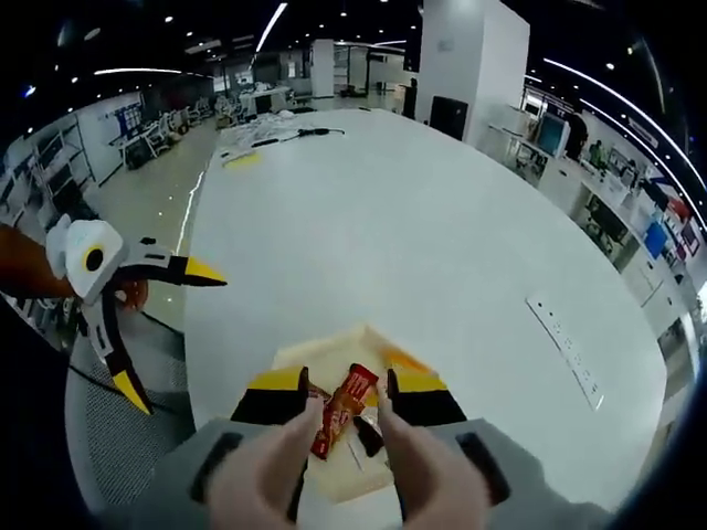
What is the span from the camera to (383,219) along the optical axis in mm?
488

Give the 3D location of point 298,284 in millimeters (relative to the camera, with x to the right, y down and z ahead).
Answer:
(-83, 28, 366)

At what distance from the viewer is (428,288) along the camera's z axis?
0.366 meters

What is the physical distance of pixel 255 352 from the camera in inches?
11.24

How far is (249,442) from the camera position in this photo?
0.046 metres

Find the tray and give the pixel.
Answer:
[365, 475]

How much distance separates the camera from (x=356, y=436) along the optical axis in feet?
0.700

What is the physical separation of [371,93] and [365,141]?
19.608ft

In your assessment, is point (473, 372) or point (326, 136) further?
point (326, 136)

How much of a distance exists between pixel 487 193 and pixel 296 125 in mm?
984

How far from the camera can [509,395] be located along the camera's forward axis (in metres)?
0.237

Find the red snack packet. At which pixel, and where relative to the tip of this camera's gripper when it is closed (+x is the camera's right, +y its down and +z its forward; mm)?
(341, 396), offset (-21, 92, 106)

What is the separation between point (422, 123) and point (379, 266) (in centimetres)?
303.9

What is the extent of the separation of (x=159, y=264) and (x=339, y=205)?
0.396m

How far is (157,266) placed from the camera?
0.621 ft

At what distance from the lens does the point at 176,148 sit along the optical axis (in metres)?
3.650

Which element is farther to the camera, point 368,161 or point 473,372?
point 368,161

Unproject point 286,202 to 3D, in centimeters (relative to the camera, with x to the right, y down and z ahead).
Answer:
(-15.3, -15.3, 52.6)

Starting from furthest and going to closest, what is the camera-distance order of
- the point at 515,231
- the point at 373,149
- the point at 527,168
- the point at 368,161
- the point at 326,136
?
the point at 527,168 > the point at 326,136 > the point at 373,149 > the point at 368,161 > the point at 515,231

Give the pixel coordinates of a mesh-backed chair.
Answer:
(104, 424)
